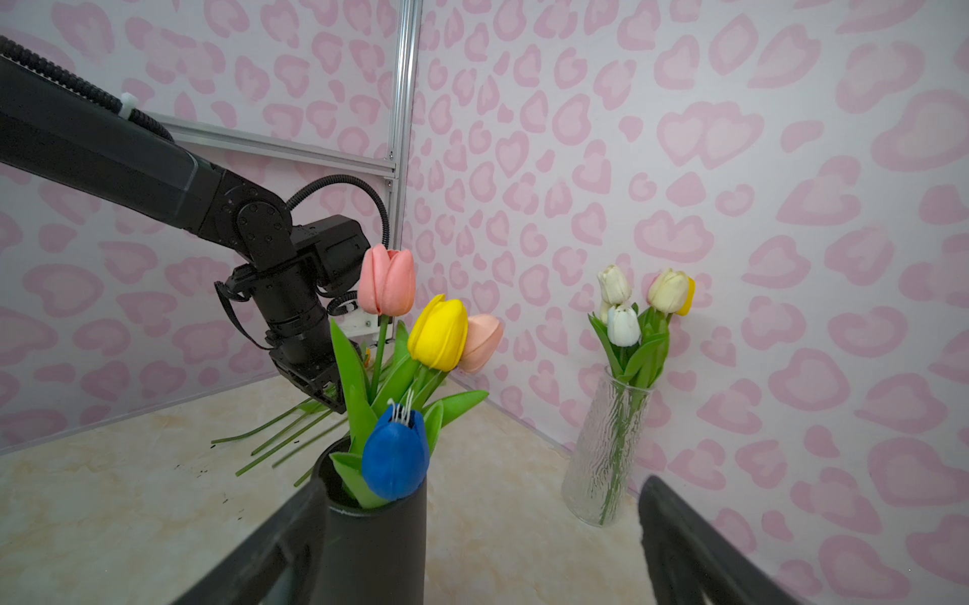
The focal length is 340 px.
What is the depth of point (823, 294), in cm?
39.8
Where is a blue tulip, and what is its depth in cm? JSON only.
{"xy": [395, 460], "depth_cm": 15.6}
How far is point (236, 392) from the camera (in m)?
0.587
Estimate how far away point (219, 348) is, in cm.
64.0
